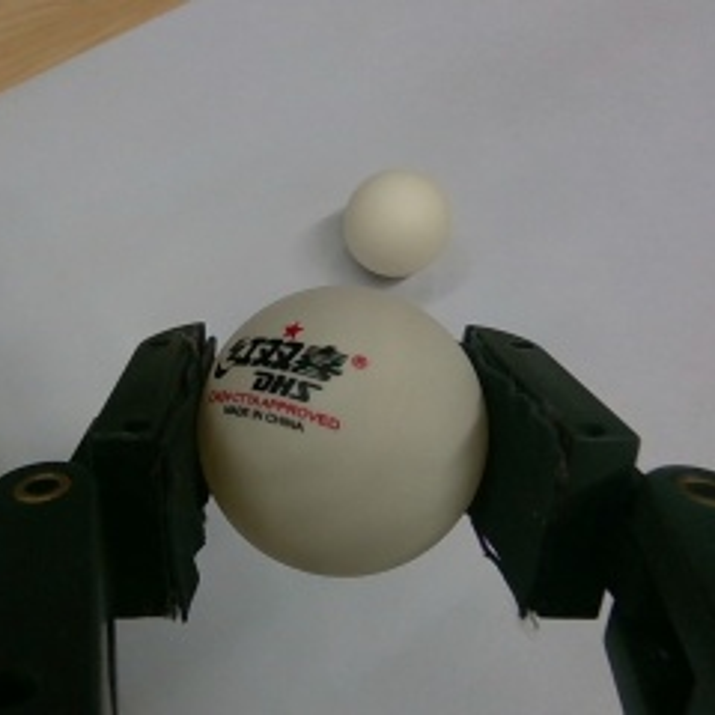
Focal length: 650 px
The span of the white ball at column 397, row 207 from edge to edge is 0.038 m.
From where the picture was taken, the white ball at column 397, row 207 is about 0.230 m away.
